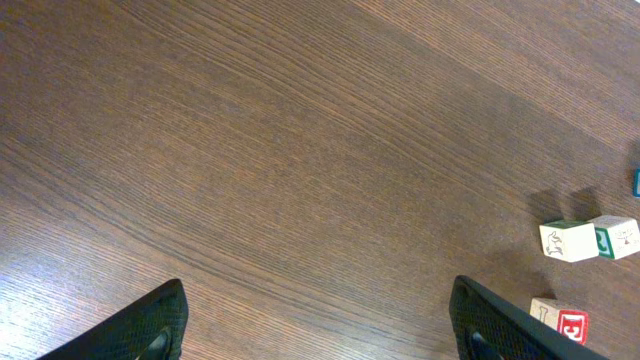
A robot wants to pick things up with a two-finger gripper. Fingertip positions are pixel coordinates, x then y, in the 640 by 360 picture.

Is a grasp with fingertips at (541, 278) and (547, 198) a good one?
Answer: Yes

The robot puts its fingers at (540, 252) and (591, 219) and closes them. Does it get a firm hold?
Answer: No

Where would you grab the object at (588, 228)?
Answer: [[553, 208], [563, 266]]

